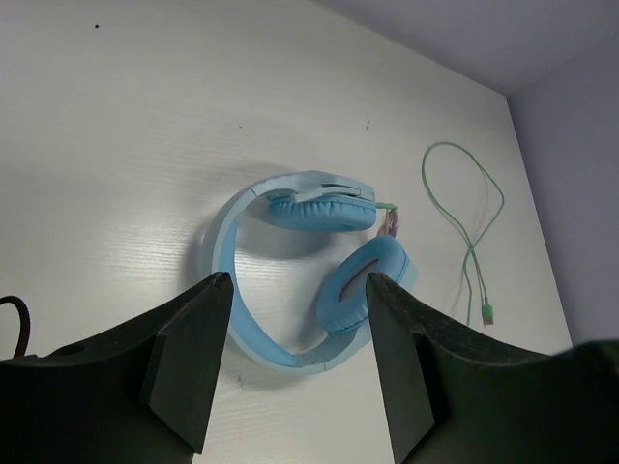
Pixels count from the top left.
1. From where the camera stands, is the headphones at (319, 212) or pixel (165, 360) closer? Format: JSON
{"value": "pixel (165, 360)"}
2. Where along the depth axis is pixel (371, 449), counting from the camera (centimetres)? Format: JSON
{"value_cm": 40.2}
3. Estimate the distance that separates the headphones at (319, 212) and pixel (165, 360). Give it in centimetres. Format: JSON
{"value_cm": 27.2}
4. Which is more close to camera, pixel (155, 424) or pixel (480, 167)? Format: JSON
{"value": "pixel (155, 424)"}
